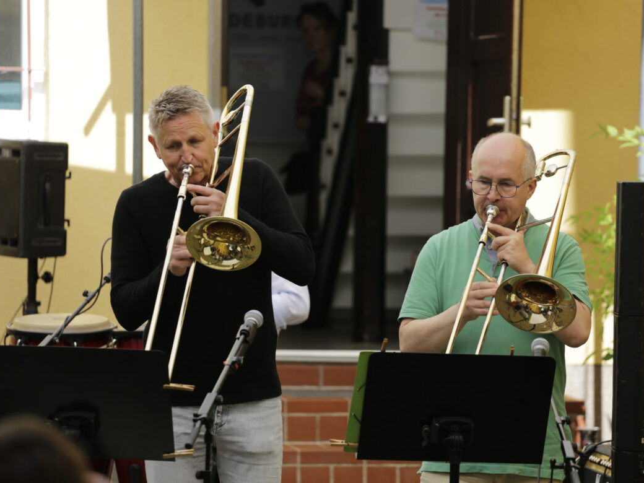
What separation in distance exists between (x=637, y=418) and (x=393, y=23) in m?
8.59

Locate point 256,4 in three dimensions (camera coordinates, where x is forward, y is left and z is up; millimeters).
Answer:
(19114, 614, 2205)

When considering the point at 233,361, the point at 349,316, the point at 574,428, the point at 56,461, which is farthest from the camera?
the point at 349,316

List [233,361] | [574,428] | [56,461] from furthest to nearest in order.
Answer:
[574,428], [233,361], [56,461]

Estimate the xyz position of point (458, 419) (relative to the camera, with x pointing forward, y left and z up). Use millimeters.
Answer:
(5076, -338, -440)

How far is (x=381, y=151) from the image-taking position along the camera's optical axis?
45.6 ft

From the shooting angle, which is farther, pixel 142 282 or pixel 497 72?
pixel 497 72

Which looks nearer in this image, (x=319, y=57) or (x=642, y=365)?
(x=642, y=365)

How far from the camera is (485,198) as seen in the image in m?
5.74

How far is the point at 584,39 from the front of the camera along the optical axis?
1152 cm

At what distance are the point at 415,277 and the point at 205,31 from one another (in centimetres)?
535

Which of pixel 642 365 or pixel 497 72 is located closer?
pixel 642 365

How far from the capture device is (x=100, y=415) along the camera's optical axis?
5074 millimetres

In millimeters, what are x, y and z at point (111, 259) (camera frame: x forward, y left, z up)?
(5899, 604, -51)

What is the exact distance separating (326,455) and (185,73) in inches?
90.4

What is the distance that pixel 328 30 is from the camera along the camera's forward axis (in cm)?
1675

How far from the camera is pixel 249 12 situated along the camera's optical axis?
19.1 m

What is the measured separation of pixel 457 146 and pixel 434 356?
7.05 metres

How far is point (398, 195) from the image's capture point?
15.3 meters

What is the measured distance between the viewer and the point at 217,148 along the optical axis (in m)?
5.89

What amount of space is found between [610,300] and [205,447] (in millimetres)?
5626

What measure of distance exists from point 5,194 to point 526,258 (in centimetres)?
483

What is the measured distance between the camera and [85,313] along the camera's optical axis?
404 inches
